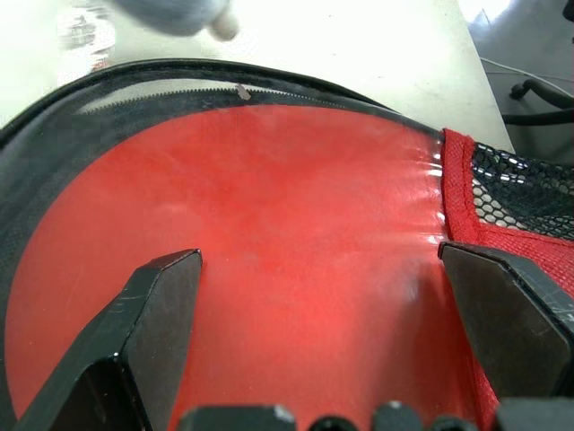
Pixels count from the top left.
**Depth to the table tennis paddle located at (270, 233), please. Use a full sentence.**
Relative to the camera, the table tennis paddle located at (270, 233) sits at a depth of 11.2 cm.

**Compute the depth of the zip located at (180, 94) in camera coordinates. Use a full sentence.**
The zip located at (180, 94) is at a depth of 13.8 cm.

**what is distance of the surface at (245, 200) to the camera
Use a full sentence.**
The camera is separated from the surface at (245, 200) by 11.8 cm.

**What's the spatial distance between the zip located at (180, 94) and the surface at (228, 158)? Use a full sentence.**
The segment joining the zip located at (180, 94) and the surface at (228, 158) has a length of 3.6 cm.

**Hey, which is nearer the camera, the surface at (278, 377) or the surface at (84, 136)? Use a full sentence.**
Between the surface at (278, 377) and the surface at (84, 136), the lens is nearest to the surface at (278, 377).

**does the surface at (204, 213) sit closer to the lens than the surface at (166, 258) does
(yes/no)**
No

